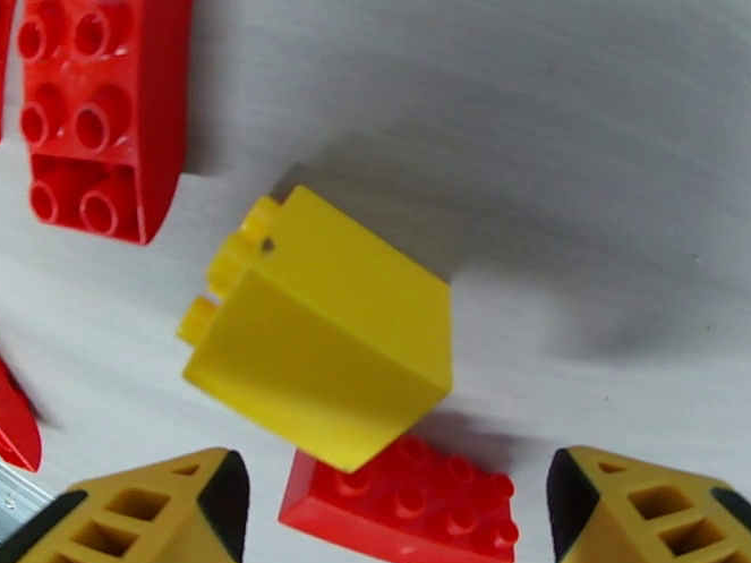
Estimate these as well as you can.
Q: Trimming the image upward from its lower edge, which of the red brick at column 404, row 515 or the tilted yellow brick at column 324, row 346 is the first to be trimmed off? Answer in JSON.
A: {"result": "the red brick"}
Q: Suppose the picture is drawn on a screen starting at its bottom row. Which shows up first, the red brick at column 404, row 515 or the tilted yellow brick at column 324, row 346? Answer in JSON.
A: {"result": "the red brick"}
Q: To stretch a string straight from the camera to one object, which needs the shorter string, the red brick at column 404, row 515 or the tilted yellow brick at column 324, row 346? Answer in JSON.
A: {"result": "the tilted yellow brick"}
